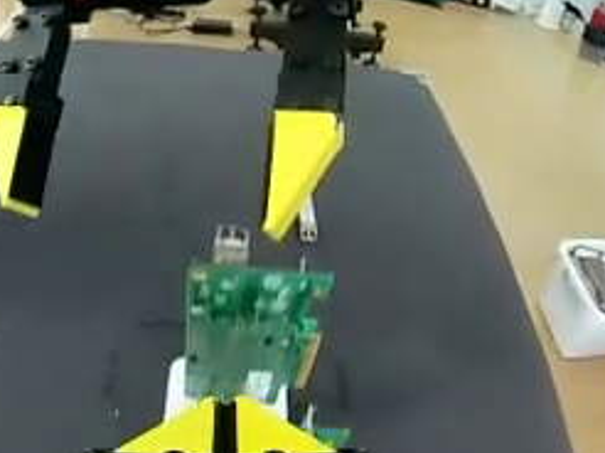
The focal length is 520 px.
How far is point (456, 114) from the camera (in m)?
2.22
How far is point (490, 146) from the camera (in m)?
2.05
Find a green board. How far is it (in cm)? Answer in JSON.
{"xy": [254, 318], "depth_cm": 24.7}
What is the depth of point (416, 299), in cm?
41.5
